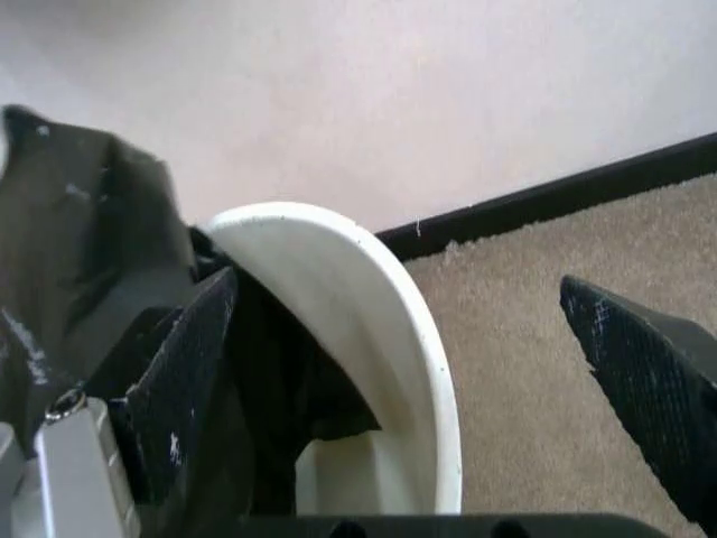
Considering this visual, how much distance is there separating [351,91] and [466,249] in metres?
0.25

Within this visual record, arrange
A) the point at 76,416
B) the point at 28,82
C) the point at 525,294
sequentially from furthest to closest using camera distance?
1. the point at 525,294
2. the point at 28,82
3. the point at 76,416

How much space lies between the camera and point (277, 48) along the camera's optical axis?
1.198 ft

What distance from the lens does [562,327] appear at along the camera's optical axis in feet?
1.49

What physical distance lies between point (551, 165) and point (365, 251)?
0.38 metres

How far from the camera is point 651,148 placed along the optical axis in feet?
1.58

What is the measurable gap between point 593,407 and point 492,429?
0.11m

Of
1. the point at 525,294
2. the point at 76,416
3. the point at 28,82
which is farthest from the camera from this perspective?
the point at 525,294

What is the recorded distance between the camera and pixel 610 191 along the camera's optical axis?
506 mm

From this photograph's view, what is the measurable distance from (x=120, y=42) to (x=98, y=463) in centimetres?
38.9

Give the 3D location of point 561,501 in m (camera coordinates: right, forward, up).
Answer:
(0.215, 0.372, -0.179)

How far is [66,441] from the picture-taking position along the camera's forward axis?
0.06 meters

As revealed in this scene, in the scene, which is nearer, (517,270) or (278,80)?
(278,80)

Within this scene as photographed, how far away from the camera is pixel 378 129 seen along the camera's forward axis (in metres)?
0.43

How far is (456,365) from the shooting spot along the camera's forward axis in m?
0.47

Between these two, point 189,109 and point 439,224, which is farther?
point 439,224

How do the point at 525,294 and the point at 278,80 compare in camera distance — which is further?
the point at 525,294

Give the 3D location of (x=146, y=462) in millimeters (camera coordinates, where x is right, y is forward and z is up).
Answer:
(-40, 70, -28)

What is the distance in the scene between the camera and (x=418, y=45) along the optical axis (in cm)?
37.5

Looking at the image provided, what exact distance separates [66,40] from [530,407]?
563 mm

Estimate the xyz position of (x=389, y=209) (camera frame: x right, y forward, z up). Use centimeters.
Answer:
(4.9, 50.5, 6.5)

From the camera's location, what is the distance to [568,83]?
0.41 metres

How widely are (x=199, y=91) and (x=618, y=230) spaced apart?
549 mm
